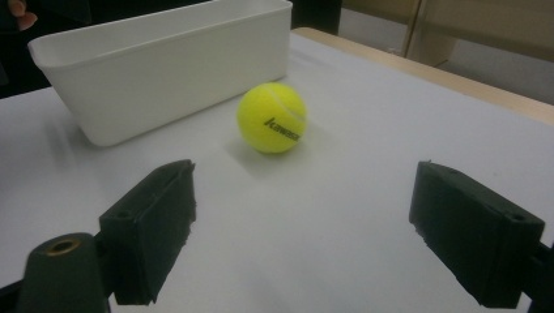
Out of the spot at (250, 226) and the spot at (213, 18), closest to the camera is the spot at (250, 226).
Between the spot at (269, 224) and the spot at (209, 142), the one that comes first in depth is the spot at (269, 224).
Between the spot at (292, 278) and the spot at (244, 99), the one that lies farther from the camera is the spot at (244, 99).
